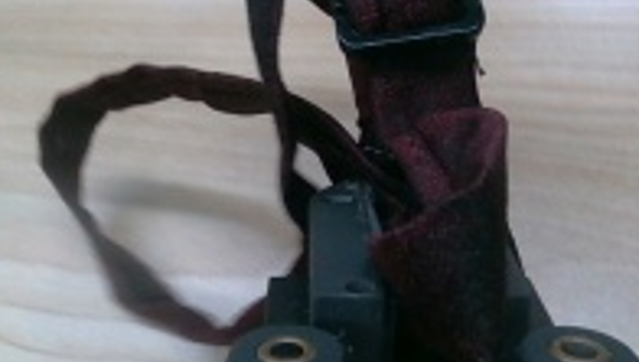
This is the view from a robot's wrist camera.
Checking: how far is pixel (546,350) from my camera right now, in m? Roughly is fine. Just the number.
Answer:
0.07
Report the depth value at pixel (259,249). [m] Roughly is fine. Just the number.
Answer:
0.17
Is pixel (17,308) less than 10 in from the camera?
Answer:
Yes
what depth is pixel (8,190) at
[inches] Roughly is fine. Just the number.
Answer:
8
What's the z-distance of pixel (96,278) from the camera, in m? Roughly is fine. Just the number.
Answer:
0.18
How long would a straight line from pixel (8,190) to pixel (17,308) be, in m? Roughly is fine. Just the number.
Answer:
0.04
